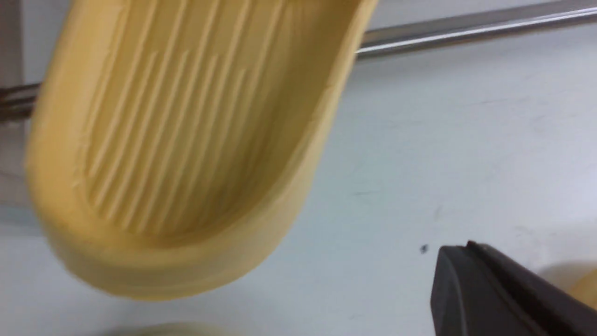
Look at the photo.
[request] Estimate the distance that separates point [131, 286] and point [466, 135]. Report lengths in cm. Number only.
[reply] 19.1
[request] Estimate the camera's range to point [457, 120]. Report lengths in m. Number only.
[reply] 0.235
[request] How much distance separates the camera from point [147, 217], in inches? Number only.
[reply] 4.7
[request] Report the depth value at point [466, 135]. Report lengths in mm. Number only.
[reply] 234
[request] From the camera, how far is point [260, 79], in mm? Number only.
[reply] 131
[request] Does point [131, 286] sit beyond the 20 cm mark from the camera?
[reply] Nope.
